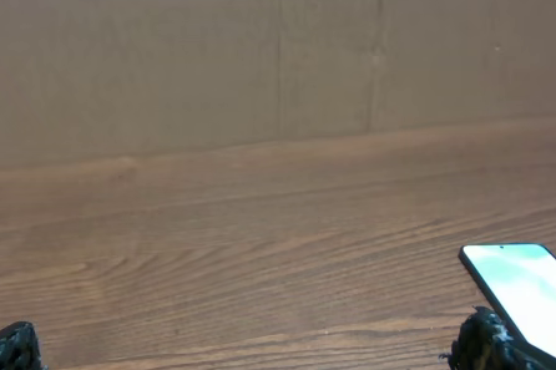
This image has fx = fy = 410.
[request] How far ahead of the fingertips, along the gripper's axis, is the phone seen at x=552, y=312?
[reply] 0.163 meters
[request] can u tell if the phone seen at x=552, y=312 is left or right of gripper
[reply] Right
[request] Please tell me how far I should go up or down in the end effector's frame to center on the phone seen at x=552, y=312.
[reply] 0.134 meters down
